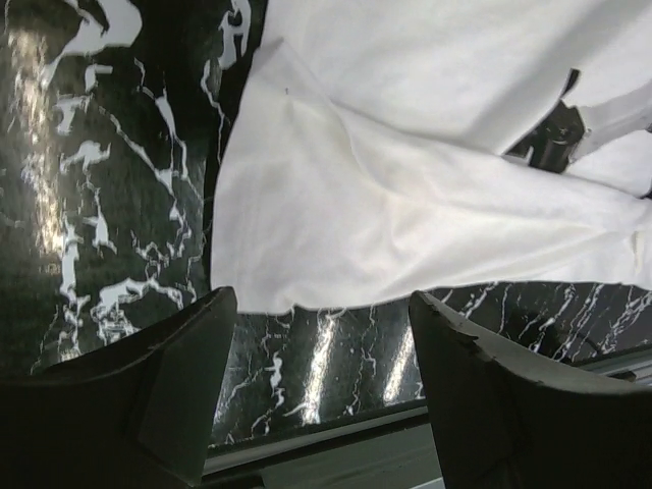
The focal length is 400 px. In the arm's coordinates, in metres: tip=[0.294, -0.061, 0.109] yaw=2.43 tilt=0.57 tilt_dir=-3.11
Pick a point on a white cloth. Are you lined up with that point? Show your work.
White cloth: pixel (368, 191)
Spot straight below the gripper: (256, 213)
Offset right in the image: about 0.071 m
Offset up in the image: about 0.003 m
Image right, in the arm's axes = (cos(yaw), sin(yaw)) = (cos(2.43), sin(2.43)) = (-0.757, 0.653)
Image up, in the arm's axes = (-sin(yaw), cos(yaw)) = (-0.653, -0.757)
Move = offset right * image right + offset up * image up = 0.071 * (-0.757, 0.653) + 0.003 * (-0.653, -0.757) = (-0.056, 0.044) m
New position = tip + move = (0.294, -0.061) + (-0.056, 0.044) = (0.238, -0.017) m
Distance to move = sqrt((-0.056)^2 + 0.044^2) = 0.071 m
Lined up (within 0.02 m)? 0.071 >= 0.02, so no
